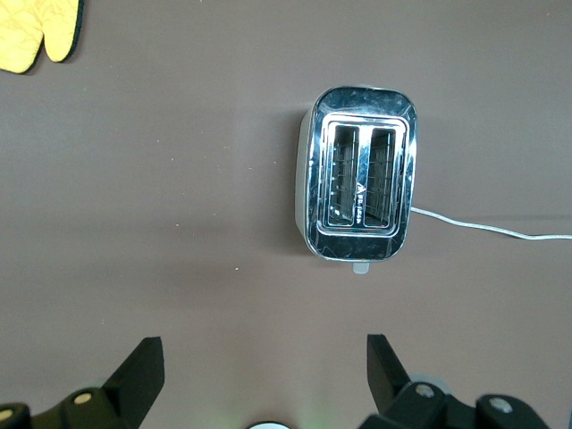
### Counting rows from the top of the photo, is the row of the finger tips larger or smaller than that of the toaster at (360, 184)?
larger

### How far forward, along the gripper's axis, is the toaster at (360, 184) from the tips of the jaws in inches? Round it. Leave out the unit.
13

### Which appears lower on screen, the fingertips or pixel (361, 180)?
the fingertips

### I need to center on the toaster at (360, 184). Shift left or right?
right

